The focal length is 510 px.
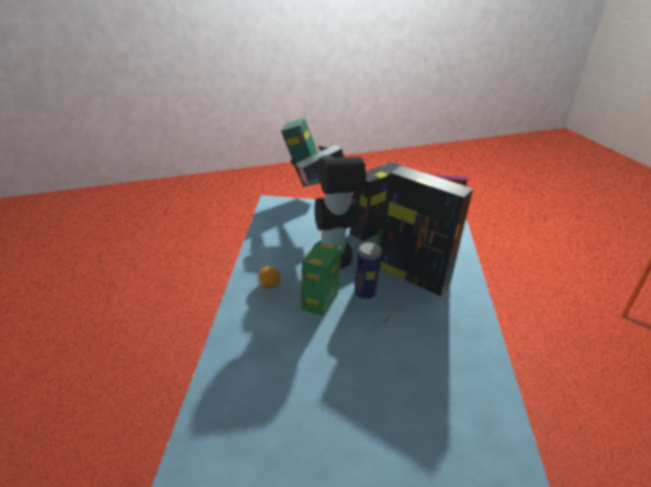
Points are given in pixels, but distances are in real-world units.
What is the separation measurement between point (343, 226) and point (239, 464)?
2.251 feet

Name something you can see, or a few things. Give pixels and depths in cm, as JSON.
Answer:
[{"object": "box", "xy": [320, 278], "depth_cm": 121.7}, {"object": "jar", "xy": [367, 270], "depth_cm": 128.5}]

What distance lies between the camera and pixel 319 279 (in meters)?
1.22

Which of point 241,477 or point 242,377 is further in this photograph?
point 242,377

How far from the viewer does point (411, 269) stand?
1.39 meters

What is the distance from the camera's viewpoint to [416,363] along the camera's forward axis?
45.53 inches

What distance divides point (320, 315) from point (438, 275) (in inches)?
12.88

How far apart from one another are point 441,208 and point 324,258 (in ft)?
1.02

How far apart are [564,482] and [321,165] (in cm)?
148.1

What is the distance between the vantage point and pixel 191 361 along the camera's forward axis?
224.8 centimetres

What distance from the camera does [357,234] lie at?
5.201ft

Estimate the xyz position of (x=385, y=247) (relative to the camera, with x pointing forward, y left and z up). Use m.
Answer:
(1.413, -0.164, -0.011)

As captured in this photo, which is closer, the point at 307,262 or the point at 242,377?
the point at 242,377

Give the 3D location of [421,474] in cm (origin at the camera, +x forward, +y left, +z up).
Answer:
(92.3, -17.4, -42.0)

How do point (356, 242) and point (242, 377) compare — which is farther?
point (356, 242)

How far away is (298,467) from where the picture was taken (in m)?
0.92

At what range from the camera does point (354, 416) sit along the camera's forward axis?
1.02 meters

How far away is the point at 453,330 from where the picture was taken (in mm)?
1258
